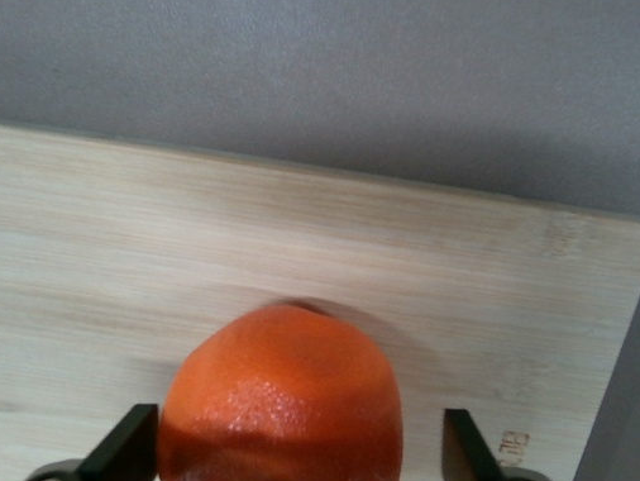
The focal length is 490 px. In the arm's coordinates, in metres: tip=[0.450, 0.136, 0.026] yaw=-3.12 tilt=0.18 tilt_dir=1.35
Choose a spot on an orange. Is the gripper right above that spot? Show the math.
Orange: at (280, 427)
Going straight down, the gripper lands at: (302, 436)
Offset right in the picture: about -0.001 m
Offset up in the picture: about 0.028 m
Picture right, in the arm's axes = (cos(yaw), sin(yaw)) = (cos(-3.12), sin(-3.12)) = (-1.000, -0.022)
Picture up, in the arm's axes = (-sin(yaw), cos(yaw)) = (0.022, -1.000)
Move = offset right * picture right + offset up * picture up = -0.001 * (-1.000, -0.022) + 0.028 * (0.022, -1.000) = (0.002, -0.028) m
Goal = tip + move = (0.450, 0.136) + (0.002, -0.028) = (0.452, 0.108) m
Length of the move = sqrt(0.002^2 + (-0.028)^2) = 0.028 m
Lined up (within 0.02 m)? 0.028 >= 0.02, so no
